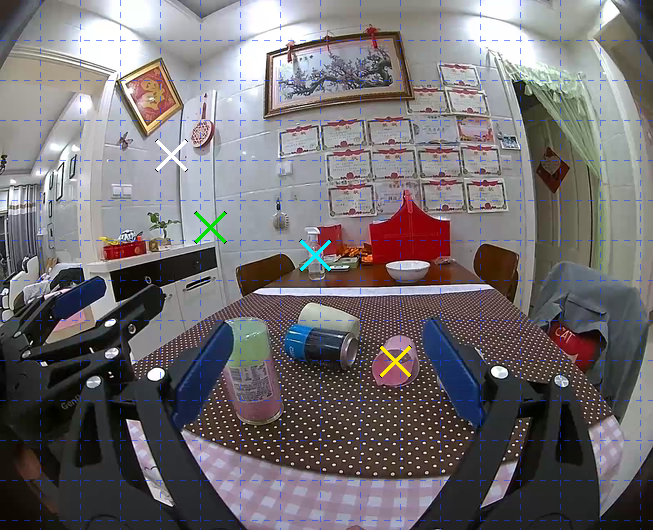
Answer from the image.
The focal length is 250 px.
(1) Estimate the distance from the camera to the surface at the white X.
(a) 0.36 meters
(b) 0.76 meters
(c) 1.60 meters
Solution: c
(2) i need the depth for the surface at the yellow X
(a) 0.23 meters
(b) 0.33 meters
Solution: b
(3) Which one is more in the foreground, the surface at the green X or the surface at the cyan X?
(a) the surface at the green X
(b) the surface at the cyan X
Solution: b
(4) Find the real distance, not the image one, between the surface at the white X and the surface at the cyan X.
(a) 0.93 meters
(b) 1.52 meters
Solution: b
